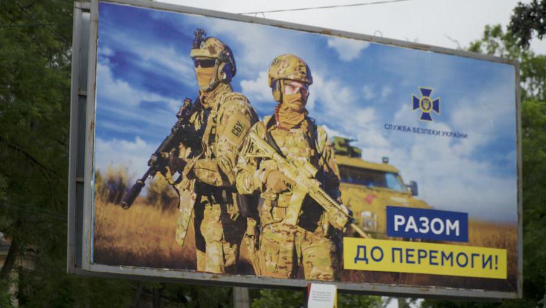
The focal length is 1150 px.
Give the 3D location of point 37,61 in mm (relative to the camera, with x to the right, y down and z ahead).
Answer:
(-4684, -1827, 22722)

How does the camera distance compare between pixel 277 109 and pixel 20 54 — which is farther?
pixel 20 54

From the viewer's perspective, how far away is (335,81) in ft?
55.4

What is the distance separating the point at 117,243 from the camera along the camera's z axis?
15.0 m

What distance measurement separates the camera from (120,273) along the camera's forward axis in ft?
48.9

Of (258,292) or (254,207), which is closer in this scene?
(254,207)

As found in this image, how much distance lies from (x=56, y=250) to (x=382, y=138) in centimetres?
1202

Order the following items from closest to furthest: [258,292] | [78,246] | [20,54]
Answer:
[78,246] → [20,54] → [258,292]

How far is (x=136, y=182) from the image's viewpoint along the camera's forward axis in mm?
15193

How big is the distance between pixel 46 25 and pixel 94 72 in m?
9.59

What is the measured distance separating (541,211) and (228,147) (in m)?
15.6

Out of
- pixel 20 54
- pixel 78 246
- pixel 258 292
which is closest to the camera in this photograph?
pixel 78 246

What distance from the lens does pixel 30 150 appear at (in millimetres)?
26318

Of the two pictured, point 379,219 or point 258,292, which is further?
point 258,292

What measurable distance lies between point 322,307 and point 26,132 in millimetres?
12275

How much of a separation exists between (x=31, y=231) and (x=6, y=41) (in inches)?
248

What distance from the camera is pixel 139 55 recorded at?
15.5 metres

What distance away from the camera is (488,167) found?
17.7 meters

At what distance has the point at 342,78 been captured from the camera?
16953 mm

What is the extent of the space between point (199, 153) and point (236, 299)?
251 inches

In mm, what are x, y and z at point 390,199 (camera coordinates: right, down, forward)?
(1726, 668, 16801)

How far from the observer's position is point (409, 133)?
1719 centimetres

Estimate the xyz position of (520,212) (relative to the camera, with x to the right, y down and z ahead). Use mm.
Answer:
(3851, 906, 17837)
